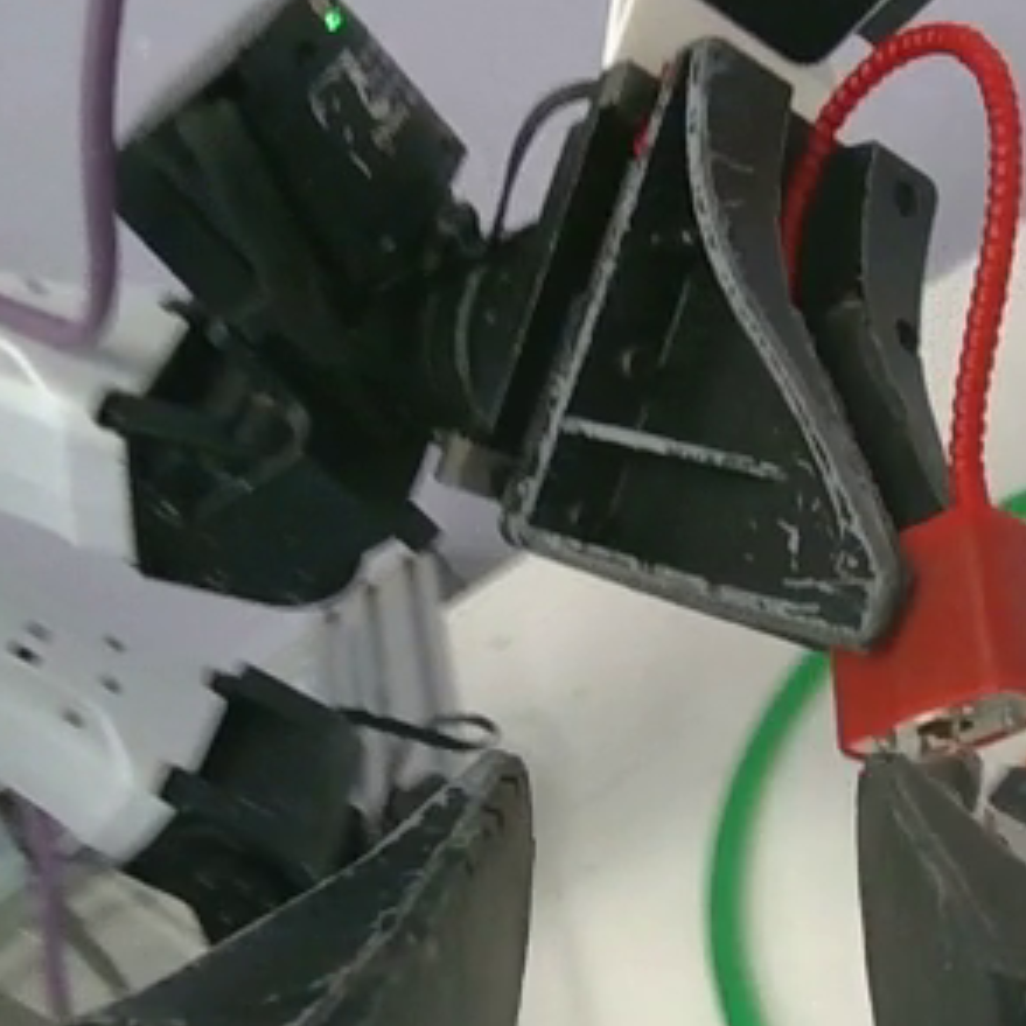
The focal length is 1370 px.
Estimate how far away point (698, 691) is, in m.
0.60
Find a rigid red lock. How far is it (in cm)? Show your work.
Pixel: (964, 677)
Edges: (917, 527), (957, 748)
Span in pixels = sqrt((957 - 917)^2 + (748 - 527)^2) = 225 px
Actual span ≈ 3.3 cm
Depth = focal length * actual span / span in pixels = 1370 * 3.3 / 225 = 20.1 cm
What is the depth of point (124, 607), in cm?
80.3
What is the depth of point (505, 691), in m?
0.68
